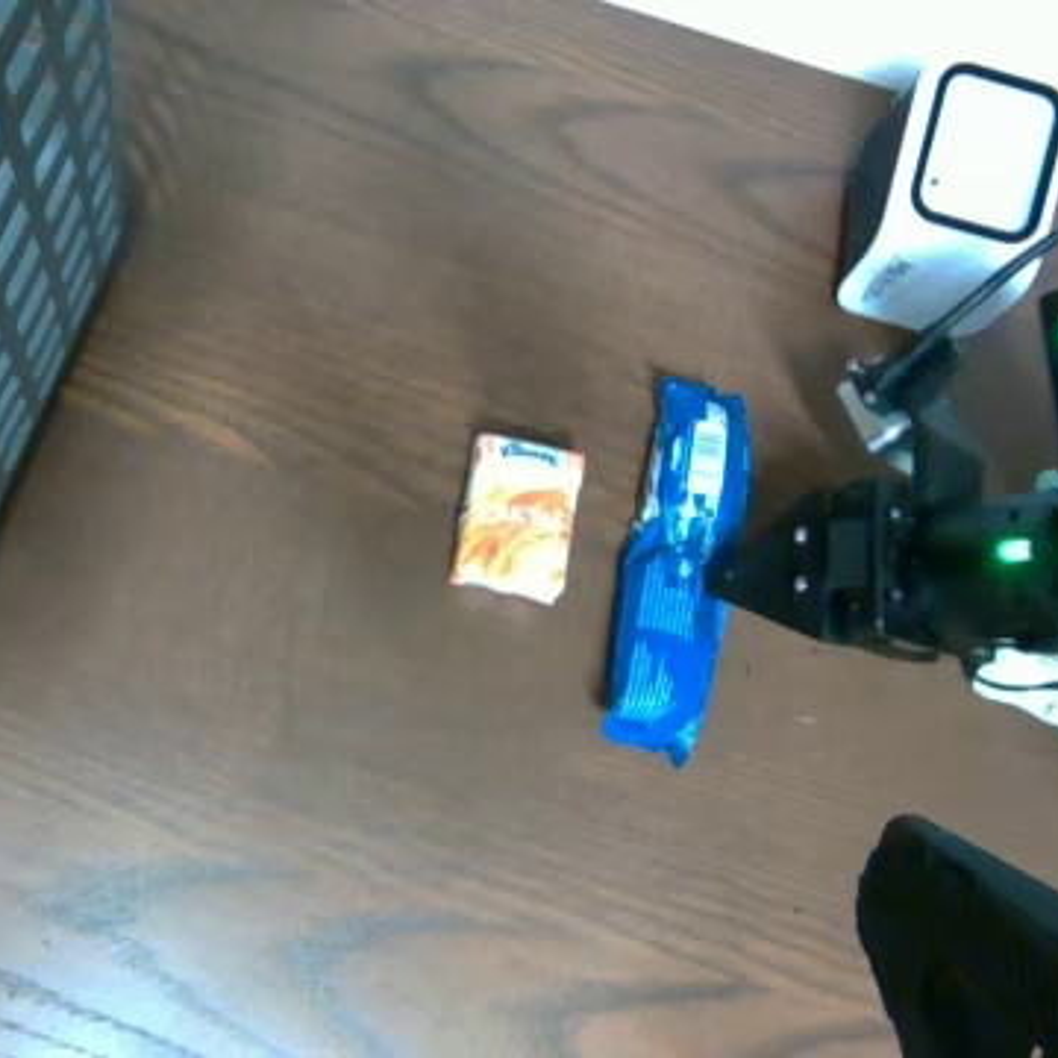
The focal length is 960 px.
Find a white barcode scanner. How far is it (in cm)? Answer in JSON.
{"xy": [953, 189], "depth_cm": 48.4}
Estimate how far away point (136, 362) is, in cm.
48.1
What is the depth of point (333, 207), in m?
0.52
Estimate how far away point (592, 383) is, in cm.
50.7
